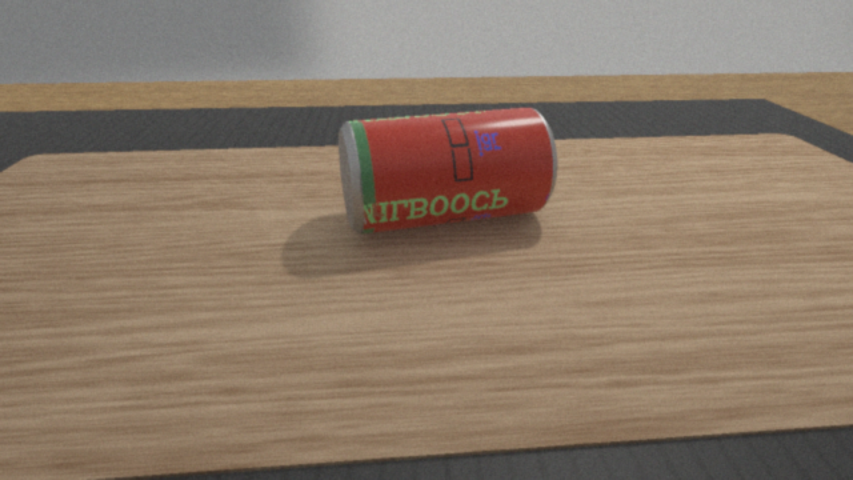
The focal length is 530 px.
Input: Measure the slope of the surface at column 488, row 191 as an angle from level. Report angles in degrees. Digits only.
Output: 85
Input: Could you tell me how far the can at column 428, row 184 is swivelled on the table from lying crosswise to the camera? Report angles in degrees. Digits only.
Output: 15
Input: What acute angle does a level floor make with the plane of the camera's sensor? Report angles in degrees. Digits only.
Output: 61
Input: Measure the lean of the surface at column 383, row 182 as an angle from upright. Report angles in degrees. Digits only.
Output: 16
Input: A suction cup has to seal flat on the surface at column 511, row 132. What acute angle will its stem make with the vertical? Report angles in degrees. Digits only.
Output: 36
